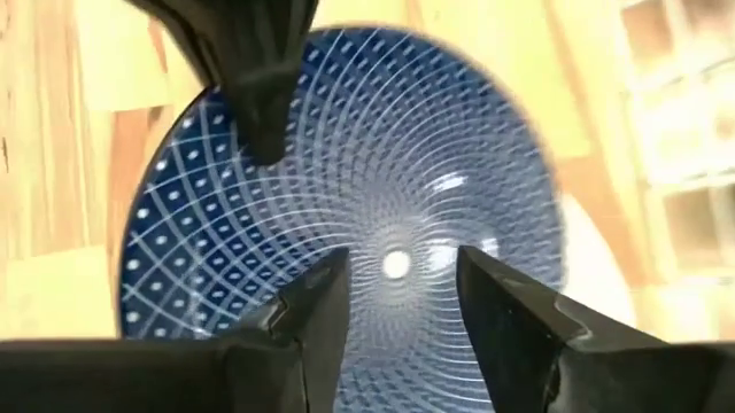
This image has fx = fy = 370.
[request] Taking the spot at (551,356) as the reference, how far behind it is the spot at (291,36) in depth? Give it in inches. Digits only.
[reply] 2.5
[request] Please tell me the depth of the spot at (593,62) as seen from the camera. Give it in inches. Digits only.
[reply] 11.0
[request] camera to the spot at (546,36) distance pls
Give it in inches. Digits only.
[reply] 10.9
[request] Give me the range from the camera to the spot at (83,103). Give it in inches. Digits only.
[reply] 8.1
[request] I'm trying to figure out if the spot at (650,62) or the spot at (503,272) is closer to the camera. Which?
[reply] spot at (503,272)
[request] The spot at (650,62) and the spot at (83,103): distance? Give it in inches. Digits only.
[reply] 15.6
